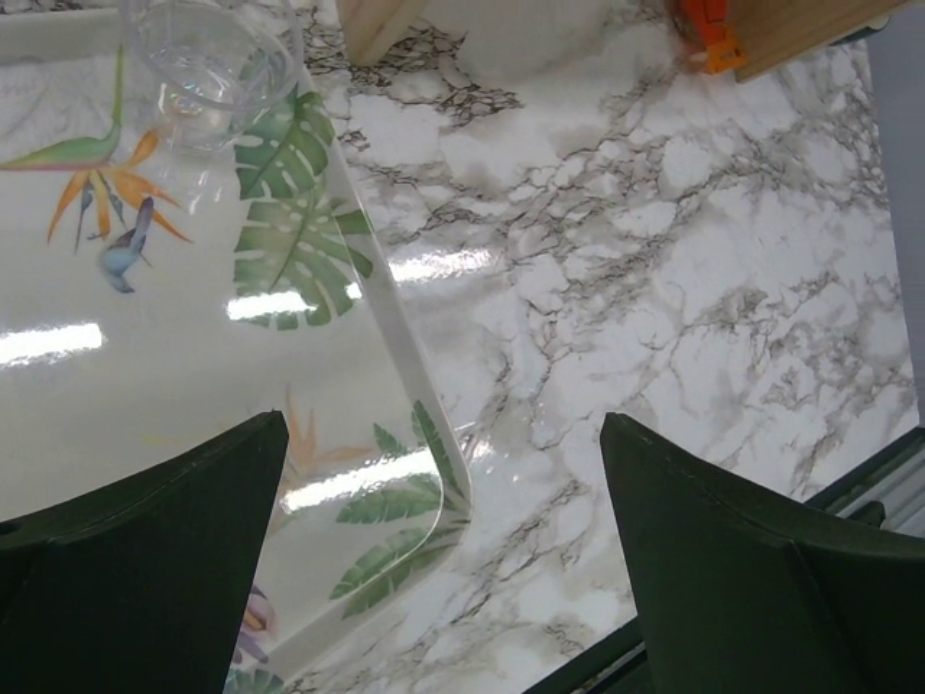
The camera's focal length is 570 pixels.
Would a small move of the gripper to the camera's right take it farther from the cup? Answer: Yes
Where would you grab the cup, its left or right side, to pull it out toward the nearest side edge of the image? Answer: Left
